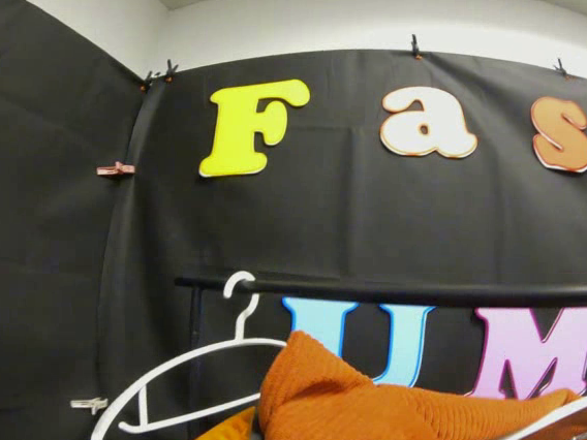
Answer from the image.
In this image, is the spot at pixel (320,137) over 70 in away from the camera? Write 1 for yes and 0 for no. 0
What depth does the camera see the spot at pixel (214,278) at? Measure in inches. 16.4 in.
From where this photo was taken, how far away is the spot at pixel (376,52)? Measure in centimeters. 86.9 cm.
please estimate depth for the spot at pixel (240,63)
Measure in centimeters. 100.6 cm.
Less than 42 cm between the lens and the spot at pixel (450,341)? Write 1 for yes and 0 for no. 0
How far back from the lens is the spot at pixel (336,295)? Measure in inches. 11.5 in.
